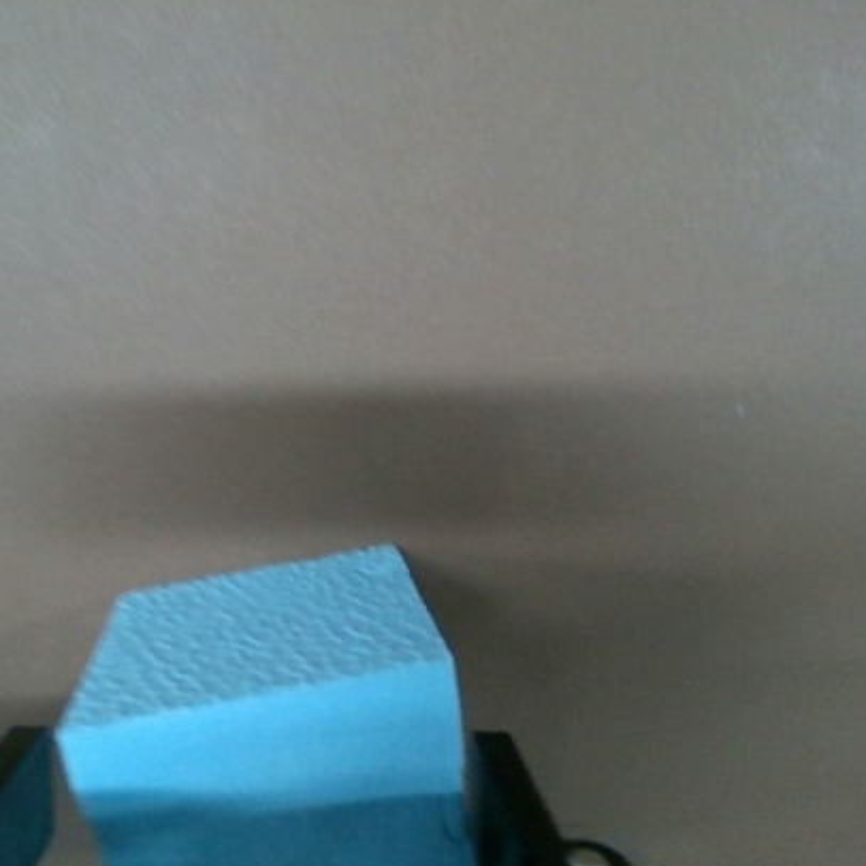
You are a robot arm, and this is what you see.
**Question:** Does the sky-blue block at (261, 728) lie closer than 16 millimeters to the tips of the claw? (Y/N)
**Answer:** N

